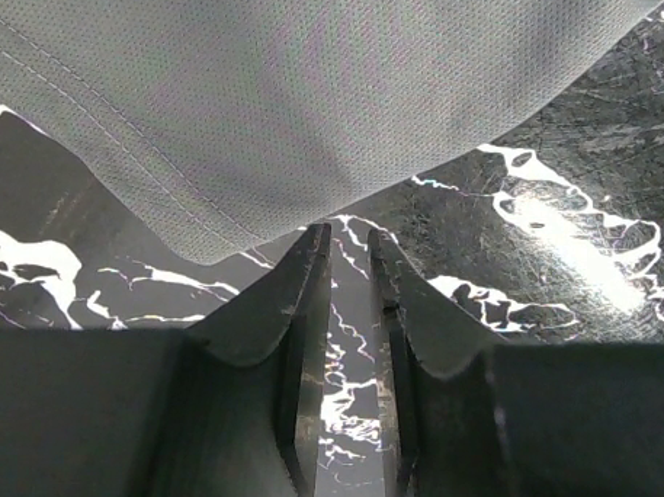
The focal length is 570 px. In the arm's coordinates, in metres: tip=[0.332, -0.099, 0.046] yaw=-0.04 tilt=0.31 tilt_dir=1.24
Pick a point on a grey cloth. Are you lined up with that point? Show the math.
Grey cloth: at (265, 15)
Where the gripper would land: (340, 172)
Error right in the image ≈ -0.020 m
Error up in the image ≈ 0.050 m
Image right, in the arm's axes = (cos(yaw), sin(yaw)) = (cos(-0.04), sin(-0.04)) = (0.999, -0.040)
Image up, in the arm's axes = (-sin(yaw), cos(yaw)) = (0.040, 0.999)
Move = error right × image right + error up × image up = -0.020 × (0.999, -0.040) + 0.050 × (0.040, 0.999) = (-0.018, 0.051) m
New position = tip + move = (0.332, -0.099) + (-0.018, 0.051) = (0.314, -0.048) m
Length of the move = √((-0.018)² + 0.051²) = 0.054 m
Lined up (within 0.02 m)? 0.054 ≥ 0.02, so no
